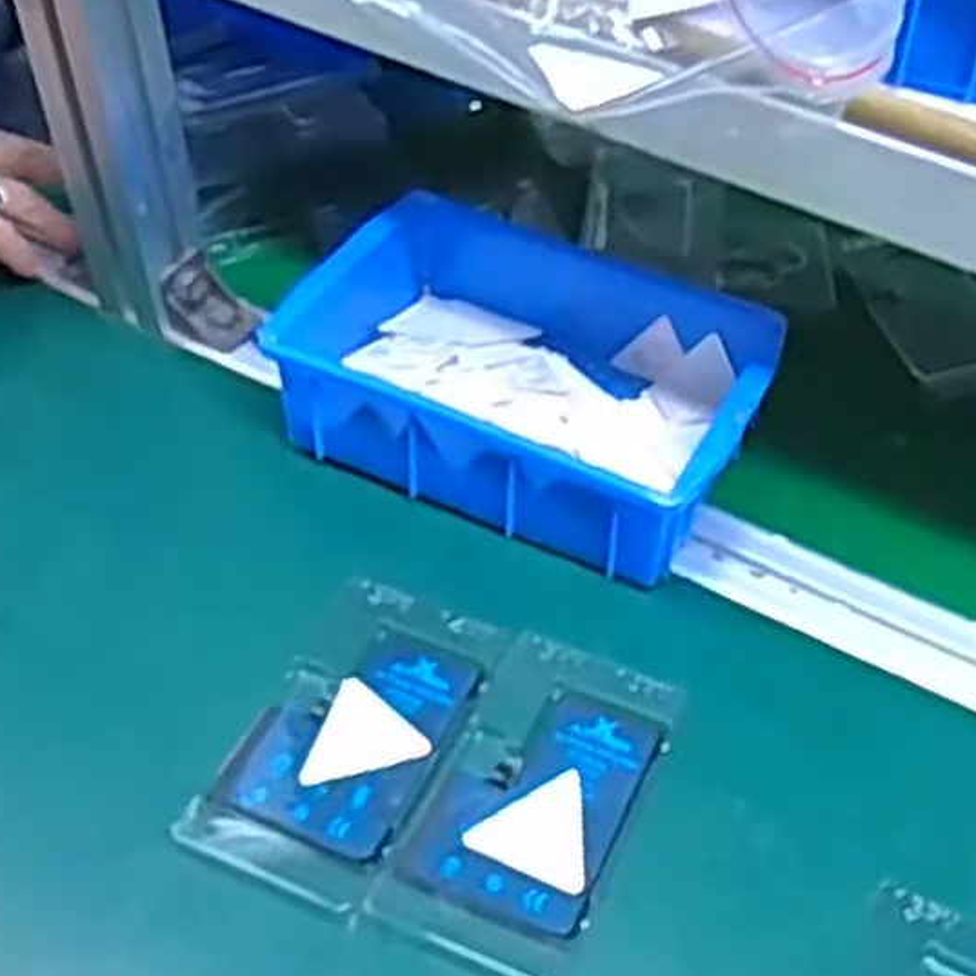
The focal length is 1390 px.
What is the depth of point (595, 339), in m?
0.606
